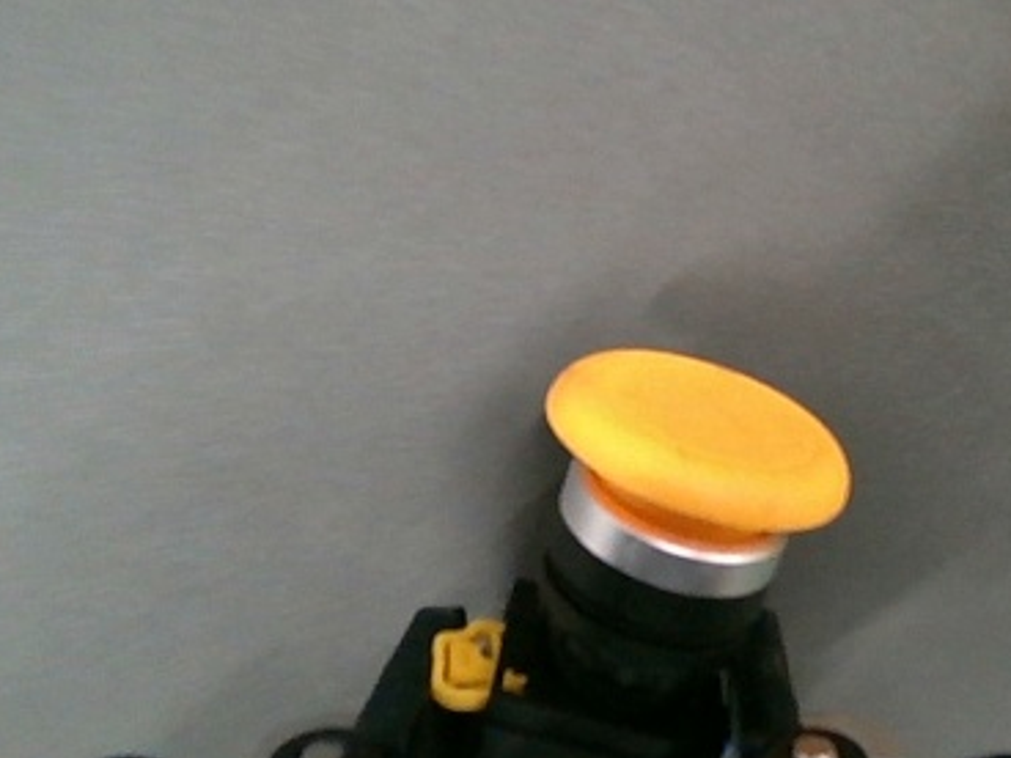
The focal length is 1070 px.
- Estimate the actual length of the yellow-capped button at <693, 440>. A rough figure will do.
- 4 cm
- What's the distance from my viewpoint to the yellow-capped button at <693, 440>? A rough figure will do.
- 13 cm
